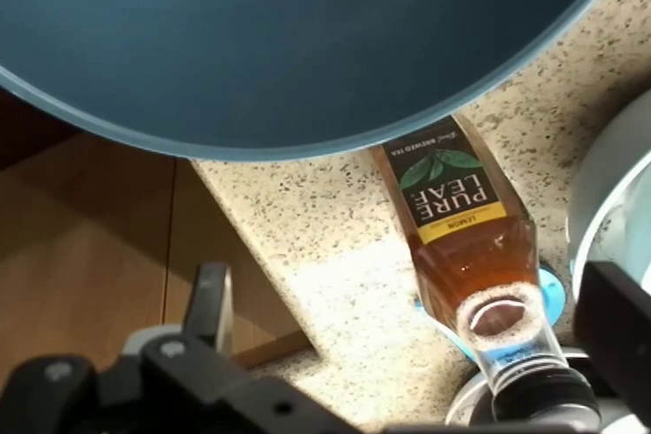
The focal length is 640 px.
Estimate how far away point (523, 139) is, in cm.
43.0
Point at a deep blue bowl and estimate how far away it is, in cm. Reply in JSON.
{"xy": [302, 64], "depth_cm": 29.4}
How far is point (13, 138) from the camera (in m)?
1.301
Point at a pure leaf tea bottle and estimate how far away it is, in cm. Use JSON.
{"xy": [465, 219], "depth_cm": 32.3}
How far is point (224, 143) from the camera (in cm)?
27.1
